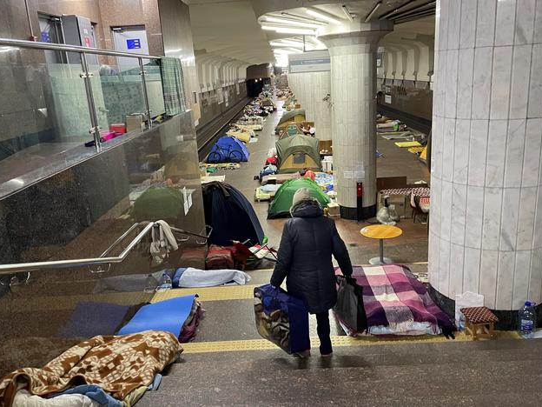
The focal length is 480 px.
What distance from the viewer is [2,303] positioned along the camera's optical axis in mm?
3056

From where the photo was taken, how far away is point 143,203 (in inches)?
241

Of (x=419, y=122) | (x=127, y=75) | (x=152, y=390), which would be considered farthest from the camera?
(x=419, y=122)

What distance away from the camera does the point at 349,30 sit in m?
10.6

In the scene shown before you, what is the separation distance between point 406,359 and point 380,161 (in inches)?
540

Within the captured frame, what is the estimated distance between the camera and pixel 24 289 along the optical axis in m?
3.33

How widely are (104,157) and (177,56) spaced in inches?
188

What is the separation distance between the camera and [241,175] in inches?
704

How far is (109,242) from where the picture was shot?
16.2 ft

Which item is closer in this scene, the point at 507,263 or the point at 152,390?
the point at 152,390

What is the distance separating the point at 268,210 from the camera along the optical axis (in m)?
12.9

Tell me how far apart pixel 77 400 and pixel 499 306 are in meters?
3.92

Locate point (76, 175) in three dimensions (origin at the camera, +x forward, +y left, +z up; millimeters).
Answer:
(4111, 1668, 241)

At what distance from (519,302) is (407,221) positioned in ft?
21.8

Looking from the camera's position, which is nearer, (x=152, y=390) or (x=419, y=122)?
(x=152, y=390)

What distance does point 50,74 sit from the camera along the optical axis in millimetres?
4641

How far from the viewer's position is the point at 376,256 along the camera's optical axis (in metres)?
9.50

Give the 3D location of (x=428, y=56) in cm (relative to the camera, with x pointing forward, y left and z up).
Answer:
(2216, -730, 682)

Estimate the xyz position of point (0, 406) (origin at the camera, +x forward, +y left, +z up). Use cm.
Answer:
(288, 162, -121)

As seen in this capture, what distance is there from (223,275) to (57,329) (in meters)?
3.69

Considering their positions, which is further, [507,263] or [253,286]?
[253,286]

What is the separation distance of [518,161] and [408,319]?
1837 millimetres

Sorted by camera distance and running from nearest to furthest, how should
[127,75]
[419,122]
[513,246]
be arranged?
[513,246] → [127,75] → [419,122]
